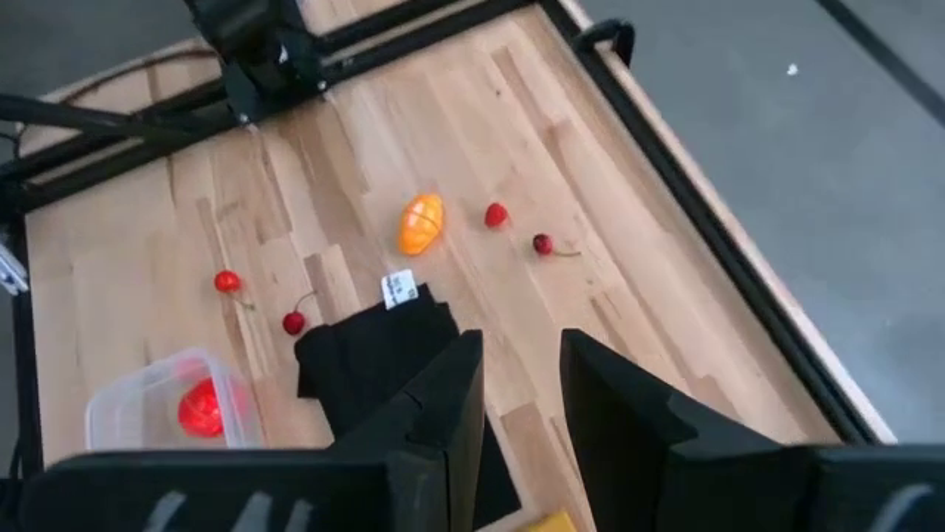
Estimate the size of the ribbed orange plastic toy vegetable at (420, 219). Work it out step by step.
Real size ≈ 6.3 cm
Edges: (420, 195), (420, 253)
Size in pixels = 253 - 195 = 58 px
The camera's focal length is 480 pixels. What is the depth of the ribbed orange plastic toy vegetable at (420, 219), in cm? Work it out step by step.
Distance = focal length · real size / size in pixels = 480 · 6.3 / 58 = 52.1 cm
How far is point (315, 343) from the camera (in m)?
0.478
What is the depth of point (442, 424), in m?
0.064
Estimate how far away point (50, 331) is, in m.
0.541
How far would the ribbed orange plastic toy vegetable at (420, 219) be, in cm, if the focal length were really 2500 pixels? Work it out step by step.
Distance = focal length · real size / size in pixels = 2500 · 6.3 / 58 = 271.6 cm
